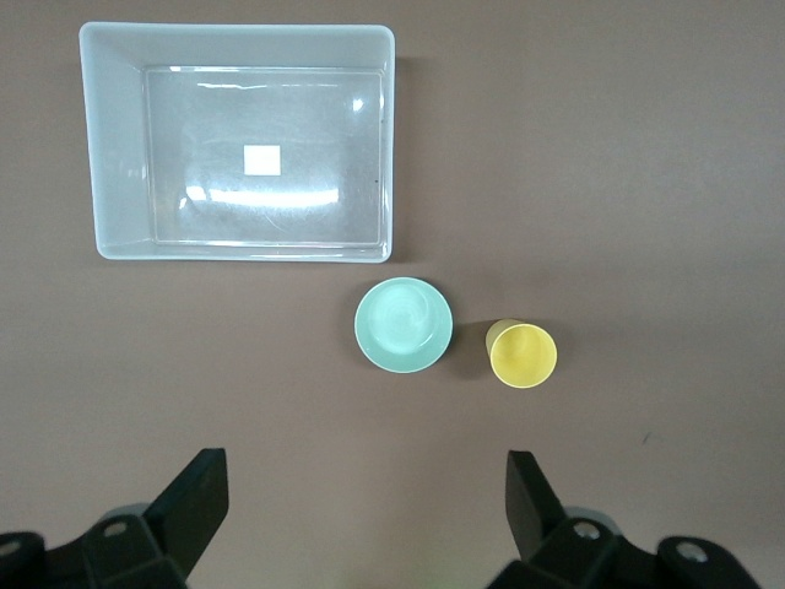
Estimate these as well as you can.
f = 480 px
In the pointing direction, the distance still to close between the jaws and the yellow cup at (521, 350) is 40.7 centimetres.
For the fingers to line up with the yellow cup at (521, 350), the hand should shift 16.1 centimetres to the right.
